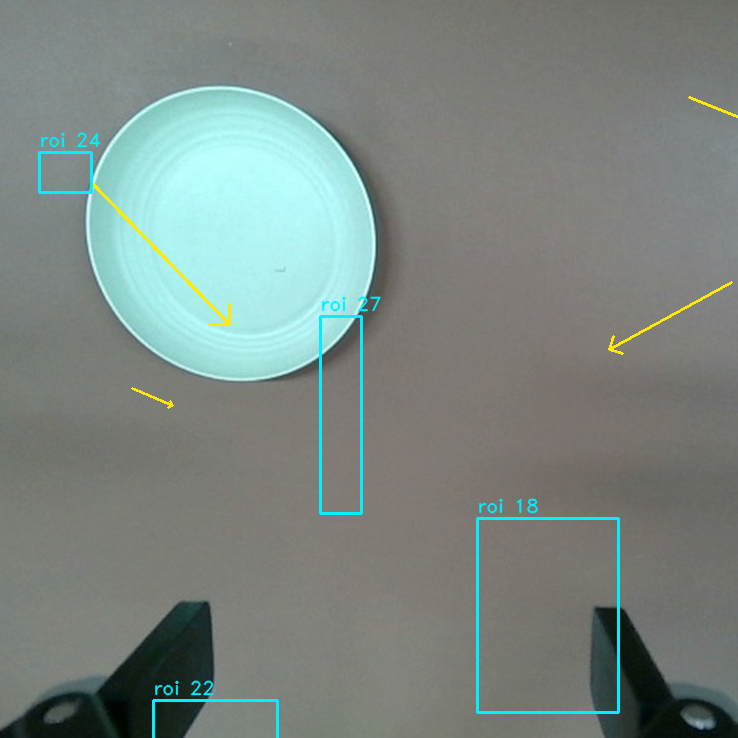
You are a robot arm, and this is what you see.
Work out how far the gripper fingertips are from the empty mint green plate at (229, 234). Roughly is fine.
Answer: 44cm.
